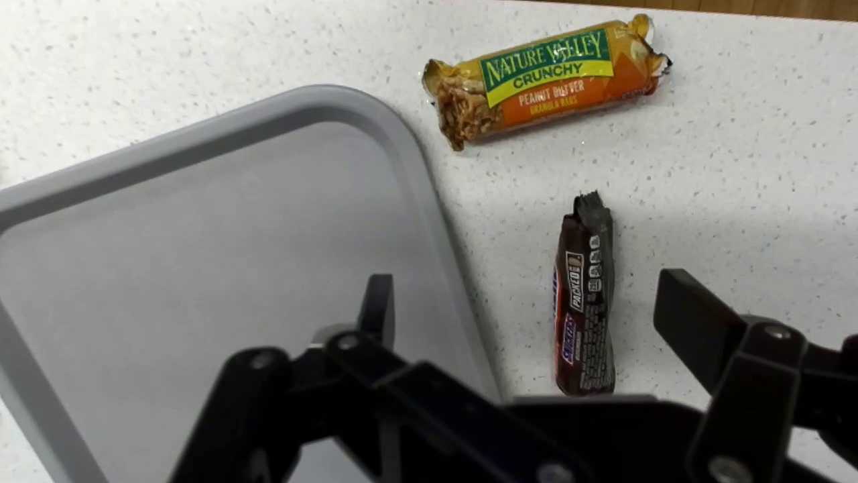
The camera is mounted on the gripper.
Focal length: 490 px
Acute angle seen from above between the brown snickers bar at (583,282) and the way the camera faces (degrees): 7°
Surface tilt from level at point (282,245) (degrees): 0°
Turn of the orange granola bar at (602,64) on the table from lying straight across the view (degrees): 17°
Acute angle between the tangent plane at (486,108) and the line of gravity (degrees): 84°
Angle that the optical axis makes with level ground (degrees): 74°
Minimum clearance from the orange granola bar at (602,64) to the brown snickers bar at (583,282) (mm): 47 millimetres
